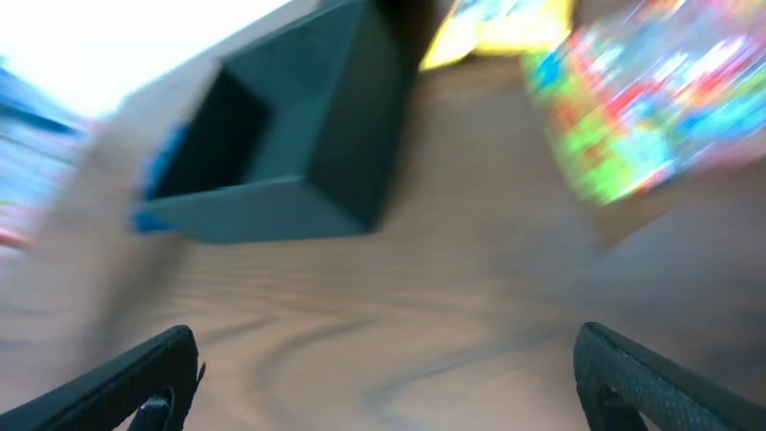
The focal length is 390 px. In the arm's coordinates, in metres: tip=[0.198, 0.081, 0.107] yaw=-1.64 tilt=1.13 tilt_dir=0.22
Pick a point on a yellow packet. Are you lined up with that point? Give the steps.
Yellow packet: at (491, 28)
Spot straight below the gripper: (513, 419)
Gap right in the picture: about 0.039 m (as if seen from straight overhead; perspective puts the point's pixel left of the landing spot)
Gap up in the picture: about 0.256 m
Picture right, in the arm's axes = (cos(yaw), sin(yaw)) = (cos(-1.64), sin(-1.64)) = (-0.069, -0.998)
Picture up, in the arm's axes = (-sin(yaw), cos(yaw)) = (0.998, -0.069)
Move = gap right * picture right + gap up * picture up = 0.039 * (-0.069, -0.998) + 0.256 * (0.998, -0.069) = (0.253, -0.057) m
Goal = tip + move = (0.198, 0.081) + (0.253, -0.057) = (0.451, 0.024) m
Distance to move = sqrt(0.253^2 + (-0.057)^2) = 0.259 m
Lined up (within 0.02 m)? 0.259 >= 0.02, so no
